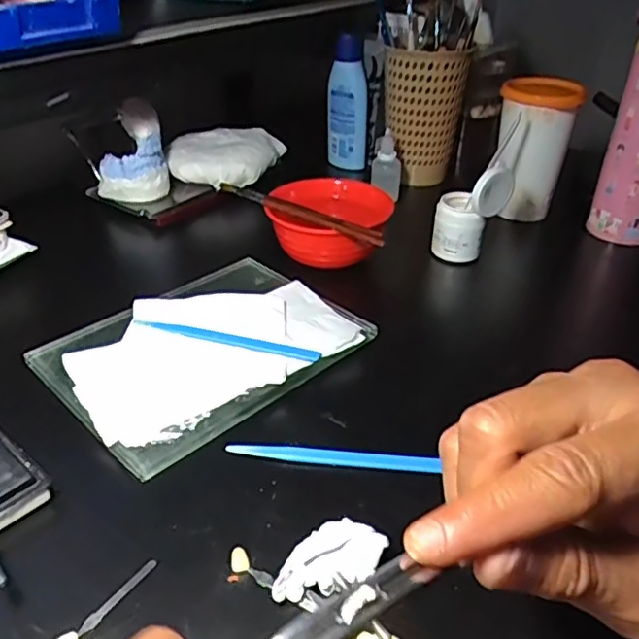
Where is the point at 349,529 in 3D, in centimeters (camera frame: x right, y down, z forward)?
(1.4, 10.1, 29.4)

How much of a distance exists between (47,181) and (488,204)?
0.409 metres

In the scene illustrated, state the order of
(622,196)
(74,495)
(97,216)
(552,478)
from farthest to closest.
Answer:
(97,216), (622,196), (74,495), (552,478)

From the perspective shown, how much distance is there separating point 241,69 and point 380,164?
25.2 centimetres

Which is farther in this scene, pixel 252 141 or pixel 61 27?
pixel 252 141

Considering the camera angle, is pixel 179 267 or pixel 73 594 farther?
pixel 179 267

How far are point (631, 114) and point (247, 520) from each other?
0.461 metres

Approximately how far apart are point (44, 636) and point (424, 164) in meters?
0.561

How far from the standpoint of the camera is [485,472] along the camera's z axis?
18.4 cm

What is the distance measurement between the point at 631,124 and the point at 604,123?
13.8 cm

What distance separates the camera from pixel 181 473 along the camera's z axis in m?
0.345

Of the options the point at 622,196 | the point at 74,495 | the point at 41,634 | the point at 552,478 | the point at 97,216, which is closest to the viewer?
the point at 552,478

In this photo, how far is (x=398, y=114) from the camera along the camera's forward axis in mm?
650

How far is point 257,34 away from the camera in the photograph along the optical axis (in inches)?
28.19

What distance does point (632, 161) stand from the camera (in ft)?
1.773

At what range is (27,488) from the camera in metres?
0.317

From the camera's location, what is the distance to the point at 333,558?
0.286 meters

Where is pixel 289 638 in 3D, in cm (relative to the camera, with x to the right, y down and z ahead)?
(-0.7, 7.5, 14.5)

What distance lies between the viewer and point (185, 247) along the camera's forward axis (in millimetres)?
674

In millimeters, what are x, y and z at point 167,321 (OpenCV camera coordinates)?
(-108, 2, 437)

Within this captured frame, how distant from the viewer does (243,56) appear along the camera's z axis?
0.744 m

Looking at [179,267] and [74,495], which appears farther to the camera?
[179,267]

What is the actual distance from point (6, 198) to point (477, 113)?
505mm
